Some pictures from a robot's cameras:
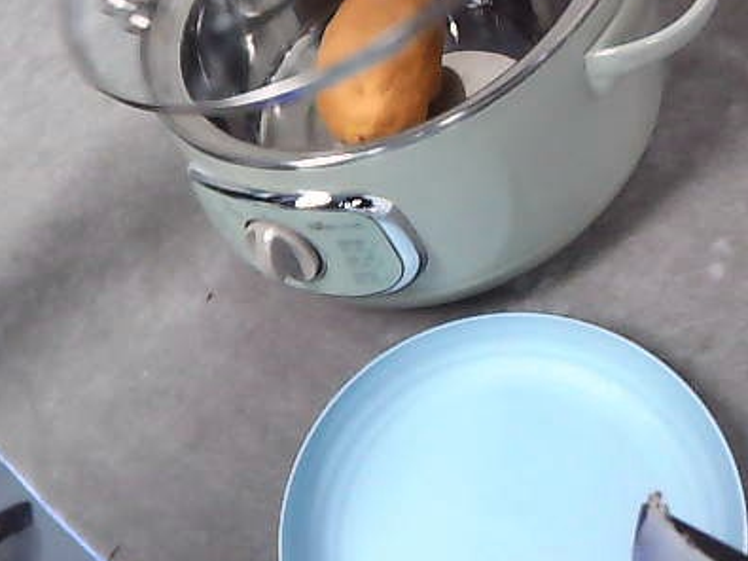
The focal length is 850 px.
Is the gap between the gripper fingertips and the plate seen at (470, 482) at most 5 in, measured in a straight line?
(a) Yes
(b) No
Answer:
(b)
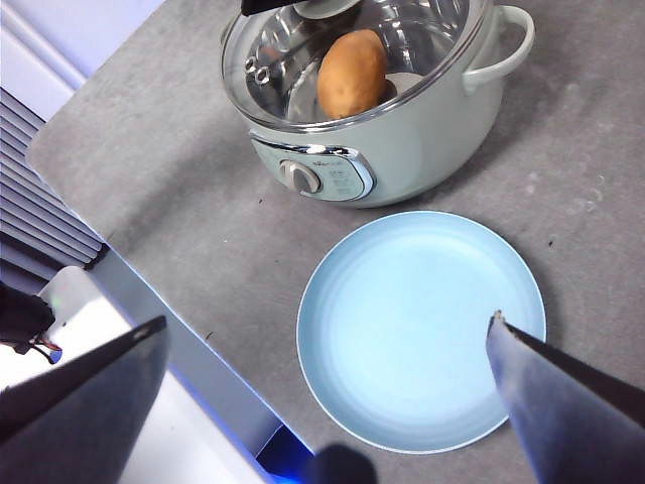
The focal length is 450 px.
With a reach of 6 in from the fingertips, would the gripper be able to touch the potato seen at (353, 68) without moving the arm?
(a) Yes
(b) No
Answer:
(b)
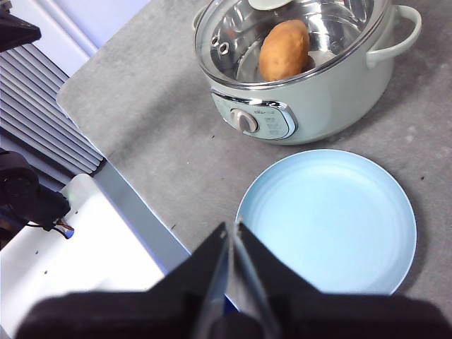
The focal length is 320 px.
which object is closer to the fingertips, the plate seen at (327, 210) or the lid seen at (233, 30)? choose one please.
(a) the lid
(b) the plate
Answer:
(b)
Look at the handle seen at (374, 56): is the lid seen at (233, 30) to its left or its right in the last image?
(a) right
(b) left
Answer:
(b)
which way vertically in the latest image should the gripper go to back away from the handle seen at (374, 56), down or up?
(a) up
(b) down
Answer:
(b)
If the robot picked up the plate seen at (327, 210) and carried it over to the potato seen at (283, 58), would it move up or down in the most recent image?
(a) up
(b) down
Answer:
(a)
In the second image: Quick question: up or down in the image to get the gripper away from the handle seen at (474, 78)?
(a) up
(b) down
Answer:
(b)
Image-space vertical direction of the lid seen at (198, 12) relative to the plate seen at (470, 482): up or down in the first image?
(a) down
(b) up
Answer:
(b)
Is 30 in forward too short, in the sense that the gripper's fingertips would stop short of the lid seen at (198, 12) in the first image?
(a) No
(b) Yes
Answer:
(a)
